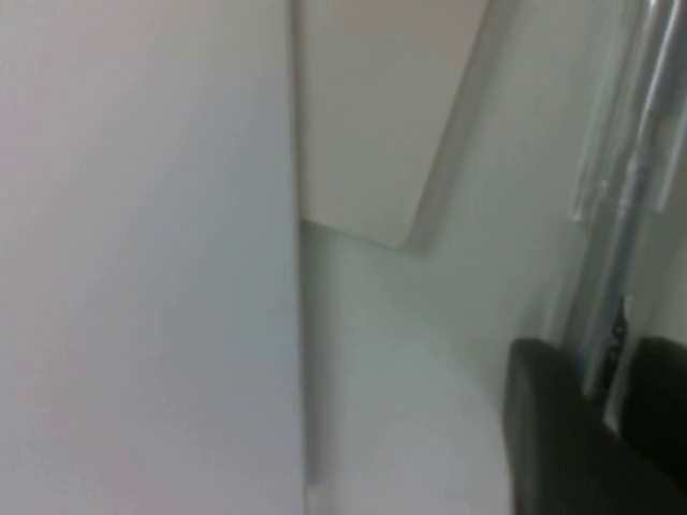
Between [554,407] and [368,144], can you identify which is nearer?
[554,407]

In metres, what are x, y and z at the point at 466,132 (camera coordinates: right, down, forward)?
(0.022, -0.023, 0.111)

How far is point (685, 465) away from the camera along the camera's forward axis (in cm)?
9.8

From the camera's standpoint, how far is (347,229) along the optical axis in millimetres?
116

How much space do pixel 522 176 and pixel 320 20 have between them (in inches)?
1.69

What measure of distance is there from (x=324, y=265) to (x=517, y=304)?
3.6 cm

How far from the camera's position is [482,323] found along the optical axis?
11.9cm

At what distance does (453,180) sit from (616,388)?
4.7 centimetres

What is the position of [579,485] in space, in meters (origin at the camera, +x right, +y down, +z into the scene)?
(0.026, 0.023, 0.069)

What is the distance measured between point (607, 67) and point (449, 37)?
26 mm

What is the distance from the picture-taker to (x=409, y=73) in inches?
4.27

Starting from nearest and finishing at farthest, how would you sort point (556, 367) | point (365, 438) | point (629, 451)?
point (629, 451) < point (556, 367) < point (365, 438)

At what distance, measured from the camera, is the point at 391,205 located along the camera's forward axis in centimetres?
11.4

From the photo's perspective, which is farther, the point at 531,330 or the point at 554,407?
the point at 531,330

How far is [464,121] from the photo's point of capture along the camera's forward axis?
110 millimetres

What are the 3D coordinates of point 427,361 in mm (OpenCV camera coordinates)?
(17, 18, 122)

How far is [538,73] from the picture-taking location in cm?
10.8

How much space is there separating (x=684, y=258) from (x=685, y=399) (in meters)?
0.026

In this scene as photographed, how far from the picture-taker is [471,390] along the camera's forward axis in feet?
0.402

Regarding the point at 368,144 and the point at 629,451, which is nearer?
the point at 629,451

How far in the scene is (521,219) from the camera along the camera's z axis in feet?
0.373

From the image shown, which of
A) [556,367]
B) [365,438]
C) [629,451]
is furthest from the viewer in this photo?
[365,438]
